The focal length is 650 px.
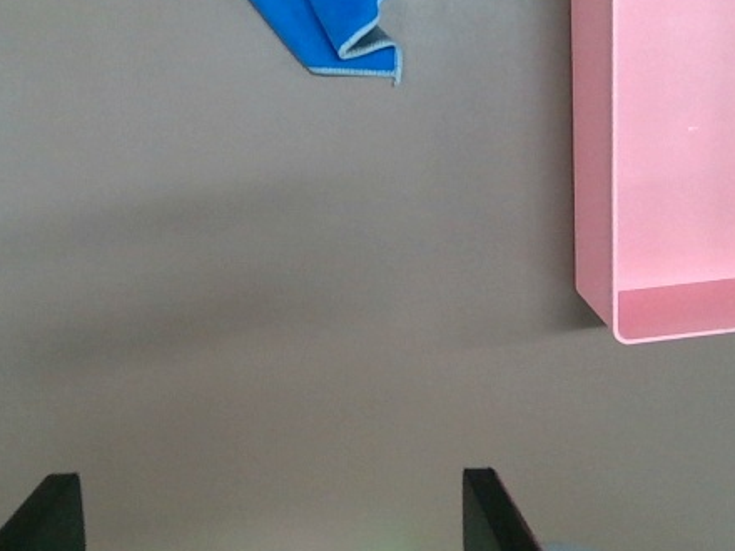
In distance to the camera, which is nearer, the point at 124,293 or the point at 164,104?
the point at 164,104

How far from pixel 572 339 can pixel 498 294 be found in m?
0.093

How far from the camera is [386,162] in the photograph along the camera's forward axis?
0.603 metres

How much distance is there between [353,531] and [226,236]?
1.166ft

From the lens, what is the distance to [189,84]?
1.854ft

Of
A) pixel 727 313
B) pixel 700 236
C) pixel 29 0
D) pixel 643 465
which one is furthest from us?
pixel 643 465

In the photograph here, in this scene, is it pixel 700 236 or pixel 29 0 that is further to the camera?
pixel 700 236

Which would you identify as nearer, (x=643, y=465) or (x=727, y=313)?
(x=727, y=313)

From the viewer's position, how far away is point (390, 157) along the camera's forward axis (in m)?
0.602

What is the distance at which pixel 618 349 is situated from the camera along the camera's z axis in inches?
26.85

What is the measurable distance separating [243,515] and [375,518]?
0.468 feet

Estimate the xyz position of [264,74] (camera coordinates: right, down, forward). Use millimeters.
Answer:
(-93, -182, 570)

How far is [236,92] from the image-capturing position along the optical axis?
1.875ft

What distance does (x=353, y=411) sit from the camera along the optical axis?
67.5cm

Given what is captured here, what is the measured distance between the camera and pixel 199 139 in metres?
0.579

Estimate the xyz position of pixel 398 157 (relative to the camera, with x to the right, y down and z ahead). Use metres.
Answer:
(0.028, -0.110, 0.603)

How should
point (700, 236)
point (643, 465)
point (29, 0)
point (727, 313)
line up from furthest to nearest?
point (643, 465)
point (700, 236)
point (727, 313)
point (29, 0)

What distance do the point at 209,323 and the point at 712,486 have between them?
572 mm

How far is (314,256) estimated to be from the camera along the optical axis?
62.2 centimetres

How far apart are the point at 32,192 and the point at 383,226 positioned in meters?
0.332

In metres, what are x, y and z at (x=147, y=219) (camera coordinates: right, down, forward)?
(-0.208, -0.053, 0.596)

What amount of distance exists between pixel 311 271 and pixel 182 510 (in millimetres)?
301

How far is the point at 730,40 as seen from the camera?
59.9 cm
